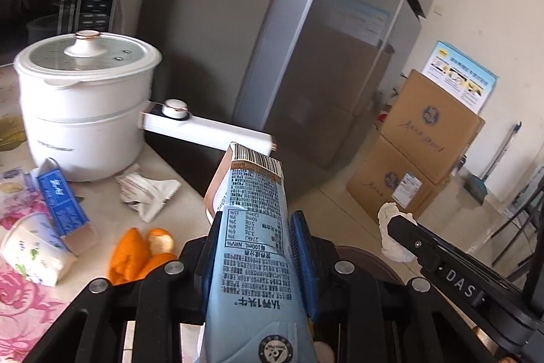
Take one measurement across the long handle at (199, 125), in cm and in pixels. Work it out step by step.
True size ≈ 20.8 cm
Edges: (144, 111), (275, 145)
Apparent size = √((275 − 144)² + (145 − 111)²) = 135 px
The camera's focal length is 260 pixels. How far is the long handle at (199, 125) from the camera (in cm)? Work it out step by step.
Depth = focal length × true size ÷ apparent size = 260 × 20.8 ÷ 135 = 40.1 cm
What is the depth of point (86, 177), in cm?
31.6
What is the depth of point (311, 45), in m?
0.383
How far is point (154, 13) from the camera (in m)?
0.608
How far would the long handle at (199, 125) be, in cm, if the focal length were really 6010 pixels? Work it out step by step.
Depth = focal length × true size ÷ apparent size = 6010 × 20.8 ÷ 135 = 926.0 cm
